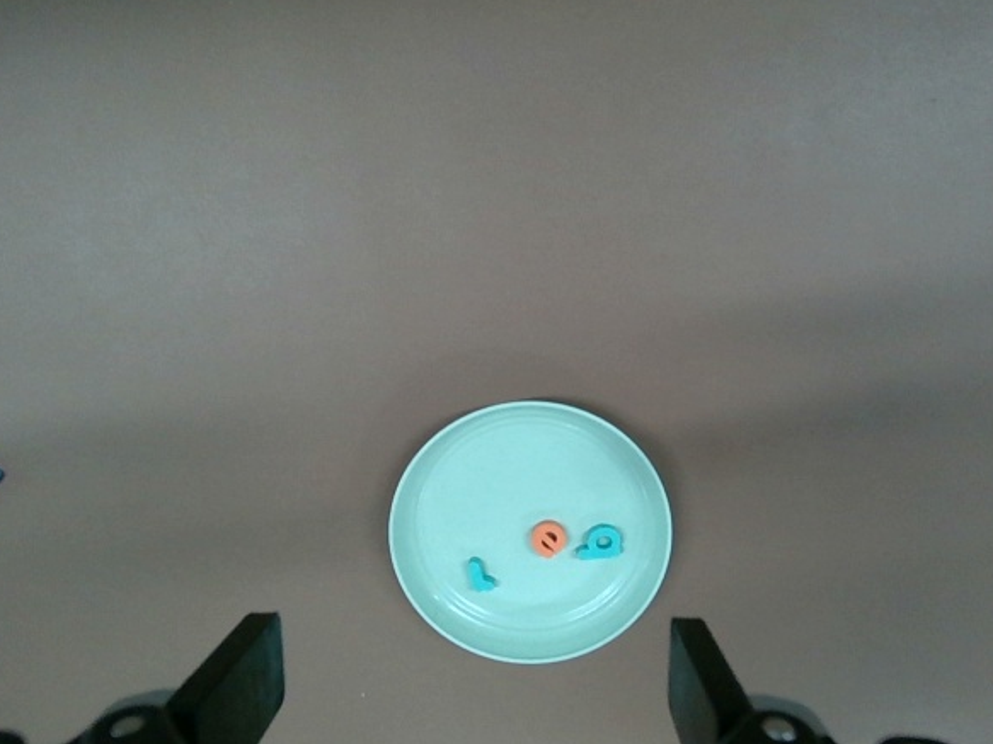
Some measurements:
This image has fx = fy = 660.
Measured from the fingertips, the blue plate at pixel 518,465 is 305 millimetres away.
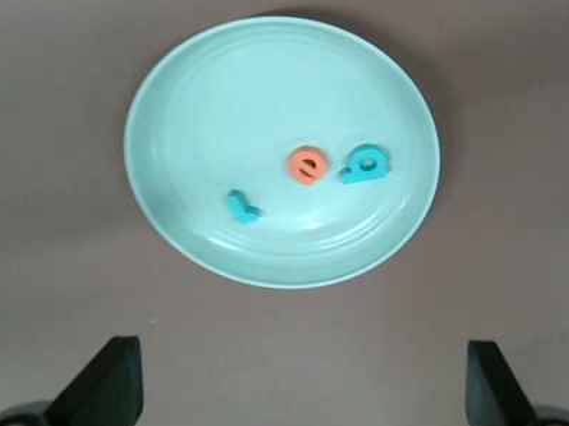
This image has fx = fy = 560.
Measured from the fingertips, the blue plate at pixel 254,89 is 213 millimetres away.
